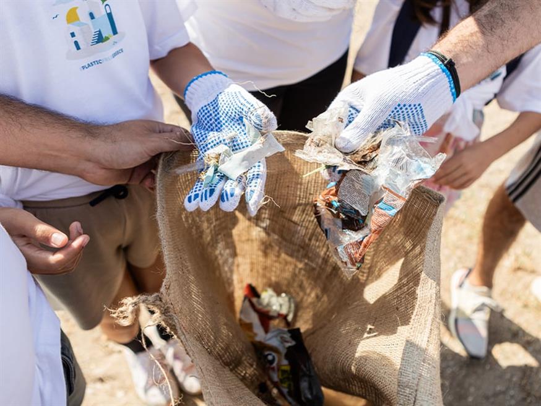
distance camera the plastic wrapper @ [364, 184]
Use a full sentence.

In this image, the depth of the plastic wrapper @ [364, 184] is roughly 100.3 cm.

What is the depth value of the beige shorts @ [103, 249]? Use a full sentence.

The estimated depth of the beige shorts @ [103, 249] from the camera is 119.1 cm.

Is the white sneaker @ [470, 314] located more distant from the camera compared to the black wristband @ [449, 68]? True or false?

True

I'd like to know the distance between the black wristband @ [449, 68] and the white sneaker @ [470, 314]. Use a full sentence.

The white sneaker @ [470, 314] lies at a distance from the black wristband @ [449, 68] of about 66.9 cm.

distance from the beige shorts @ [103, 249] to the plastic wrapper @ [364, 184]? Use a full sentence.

The 3D distance between the beige shorts @ [103, 249] and the plastic wrapper @ [364, 184] comes to 45.9 cm.

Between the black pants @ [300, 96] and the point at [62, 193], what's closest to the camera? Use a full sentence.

Of the two, the black pants @ [300, 96] and the point at [62, 193], the one nearest the camera is the point at [62, 193].

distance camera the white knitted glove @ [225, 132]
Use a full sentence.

The white knitted glove @ [225, 132] appears at a camera distance of 103.9 cm.

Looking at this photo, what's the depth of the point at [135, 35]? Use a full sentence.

The range from the camera to the point at [135, 35] is 106.5 cm.

